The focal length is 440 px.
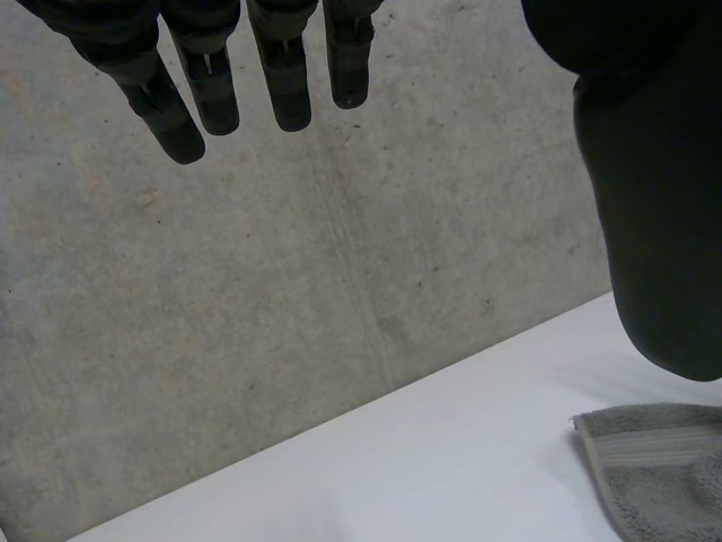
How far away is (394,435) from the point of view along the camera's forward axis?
60.0 cm

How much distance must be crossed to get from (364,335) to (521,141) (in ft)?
1.432

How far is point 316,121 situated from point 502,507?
0.556 m

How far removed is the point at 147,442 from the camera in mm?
630

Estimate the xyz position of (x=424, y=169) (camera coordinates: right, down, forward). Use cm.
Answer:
(10.3, -17.2, 72.6)

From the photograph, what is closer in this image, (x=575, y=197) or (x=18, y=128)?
(x=18, y=128)

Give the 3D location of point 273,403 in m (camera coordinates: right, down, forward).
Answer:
(-0.136, 0.198, 0.680)

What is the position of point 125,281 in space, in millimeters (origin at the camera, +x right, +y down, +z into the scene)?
(-326, 10, 608)

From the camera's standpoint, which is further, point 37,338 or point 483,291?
point 483,291

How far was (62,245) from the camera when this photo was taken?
583mm

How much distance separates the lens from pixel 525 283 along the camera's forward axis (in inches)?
31.41

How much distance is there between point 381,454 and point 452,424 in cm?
10.1

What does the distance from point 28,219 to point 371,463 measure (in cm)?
54.1

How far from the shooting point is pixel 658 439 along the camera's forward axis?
39.9 centimetres

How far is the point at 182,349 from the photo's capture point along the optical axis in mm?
636

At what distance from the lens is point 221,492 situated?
0.599 m

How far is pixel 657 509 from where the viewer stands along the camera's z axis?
1.127ft

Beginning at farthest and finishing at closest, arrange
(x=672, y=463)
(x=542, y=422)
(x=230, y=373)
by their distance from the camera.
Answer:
1. (x=230, y=373)
2. (x=542, y=422)
3. (x=672, y=463)

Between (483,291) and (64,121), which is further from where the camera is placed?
(483,291)

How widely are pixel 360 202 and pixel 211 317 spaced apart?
0.933 ft

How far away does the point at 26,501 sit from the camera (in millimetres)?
591

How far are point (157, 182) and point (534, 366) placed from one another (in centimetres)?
60.7

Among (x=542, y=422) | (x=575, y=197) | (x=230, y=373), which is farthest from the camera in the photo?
(x=575, y=197)
